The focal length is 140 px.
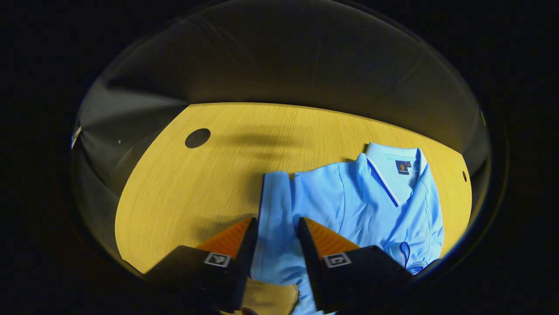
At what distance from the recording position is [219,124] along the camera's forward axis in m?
0.239

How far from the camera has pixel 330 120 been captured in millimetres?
241

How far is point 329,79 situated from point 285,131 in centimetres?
12.8

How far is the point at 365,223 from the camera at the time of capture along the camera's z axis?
0.442 feet

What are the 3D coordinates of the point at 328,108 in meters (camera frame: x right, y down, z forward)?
(0.102, -0.121, 0.256)

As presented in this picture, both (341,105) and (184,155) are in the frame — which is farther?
(341,105)

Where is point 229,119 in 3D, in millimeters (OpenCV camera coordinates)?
(-96, -89, 245)

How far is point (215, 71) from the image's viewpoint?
18.4cm

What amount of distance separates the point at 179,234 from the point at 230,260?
12.7 cm

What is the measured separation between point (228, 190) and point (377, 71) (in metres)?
0.298

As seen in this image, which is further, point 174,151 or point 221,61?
point 174,151

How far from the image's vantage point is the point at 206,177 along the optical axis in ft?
0.563

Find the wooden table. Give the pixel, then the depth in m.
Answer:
[209, 175], 0.174 m

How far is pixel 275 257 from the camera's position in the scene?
113 mm

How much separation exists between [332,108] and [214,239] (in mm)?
301

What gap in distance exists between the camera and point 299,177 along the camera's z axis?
0.173 meters

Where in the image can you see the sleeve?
(275,206)

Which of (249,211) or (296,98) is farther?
(296,98)

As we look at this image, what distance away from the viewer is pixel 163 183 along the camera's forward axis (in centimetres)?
16.1
